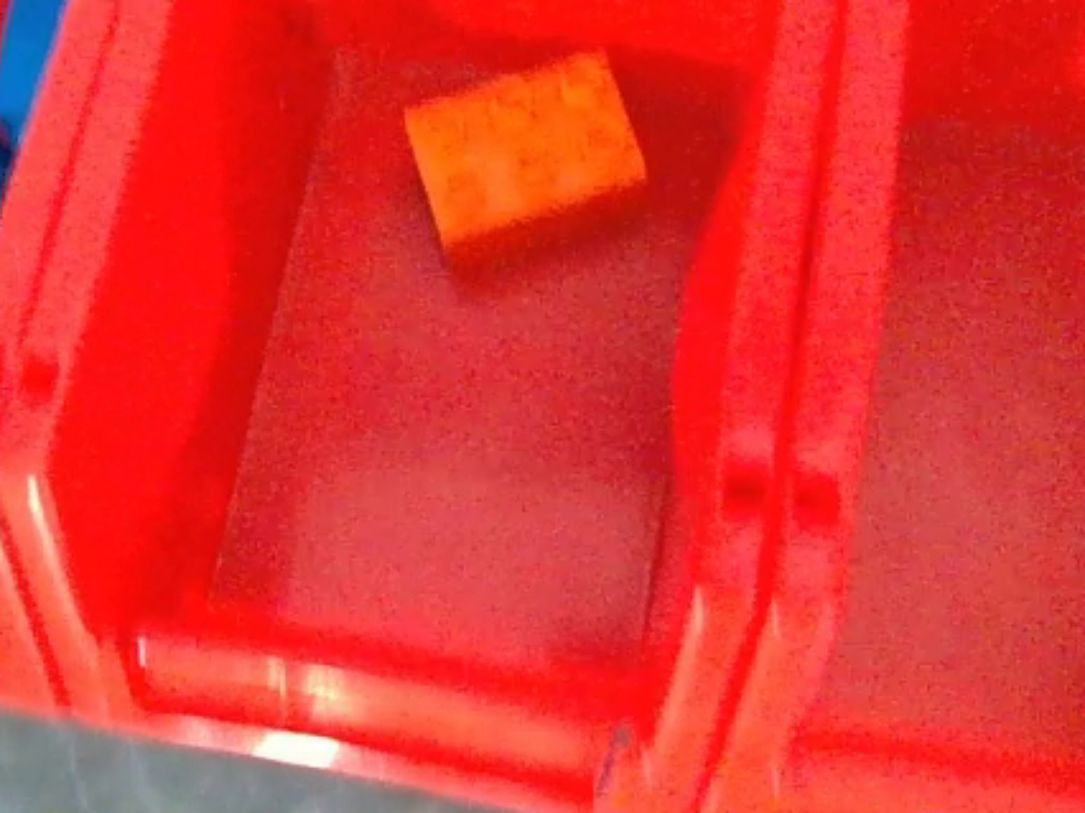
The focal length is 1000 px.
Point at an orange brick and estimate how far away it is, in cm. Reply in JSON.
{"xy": [525, 154], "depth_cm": 21.8}
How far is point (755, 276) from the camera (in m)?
0.152
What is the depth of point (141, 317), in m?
0.177
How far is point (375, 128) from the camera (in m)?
0.246
